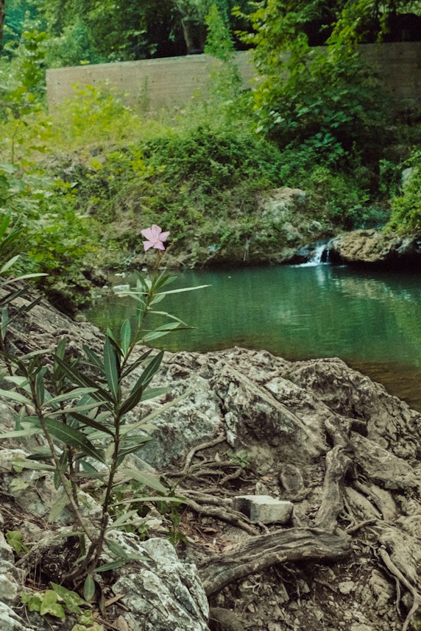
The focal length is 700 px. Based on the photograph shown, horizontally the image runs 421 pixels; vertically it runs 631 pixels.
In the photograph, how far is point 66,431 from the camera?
184 cm

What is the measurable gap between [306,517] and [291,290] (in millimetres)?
10369

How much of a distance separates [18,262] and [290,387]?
8.32 feet

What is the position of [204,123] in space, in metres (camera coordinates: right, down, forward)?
(-0.17, -6.26, 23.56)

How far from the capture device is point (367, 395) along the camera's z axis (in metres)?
5.56

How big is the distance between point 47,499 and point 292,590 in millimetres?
1469

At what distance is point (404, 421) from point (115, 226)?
54.6 ft

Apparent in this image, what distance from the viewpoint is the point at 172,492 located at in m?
3.07

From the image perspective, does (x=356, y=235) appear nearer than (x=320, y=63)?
Yes

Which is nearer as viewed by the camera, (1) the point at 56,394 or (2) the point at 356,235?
(1) the point at 56,394

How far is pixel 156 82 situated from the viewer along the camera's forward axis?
27.0 meters

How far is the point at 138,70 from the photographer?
2703 centimetres

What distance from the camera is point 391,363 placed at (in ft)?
26.0

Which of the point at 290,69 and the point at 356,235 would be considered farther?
the point at 290,69

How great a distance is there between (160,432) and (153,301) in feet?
7.24

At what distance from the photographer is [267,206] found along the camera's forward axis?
788 inches

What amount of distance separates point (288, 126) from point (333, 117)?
149 cm

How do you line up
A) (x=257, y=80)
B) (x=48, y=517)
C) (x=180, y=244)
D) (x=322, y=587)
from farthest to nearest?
(x=257, y=80), (x=180, y=244), (x=322, y=587), (x=48, y=517)

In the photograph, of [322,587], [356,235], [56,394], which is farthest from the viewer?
[356,235]

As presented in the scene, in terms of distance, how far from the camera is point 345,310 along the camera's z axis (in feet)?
37.1

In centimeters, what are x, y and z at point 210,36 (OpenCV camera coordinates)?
(5, -978, 2556)

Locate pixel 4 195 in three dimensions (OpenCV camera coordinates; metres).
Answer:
(-1.68, -0.97, 5.93)

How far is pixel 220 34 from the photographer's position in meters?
25.1
